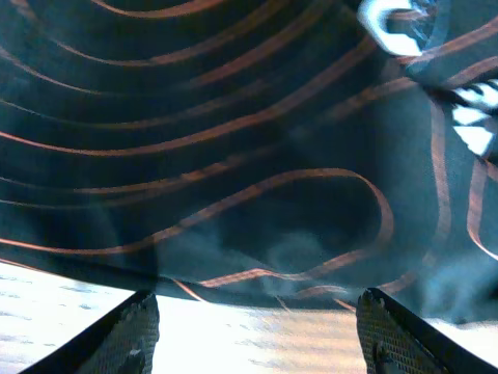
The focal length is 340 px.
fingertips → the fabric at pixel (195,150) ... 4.9 cm
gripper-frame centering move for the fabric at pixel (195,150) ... left: 1.8 cm, up: 3.7 cm
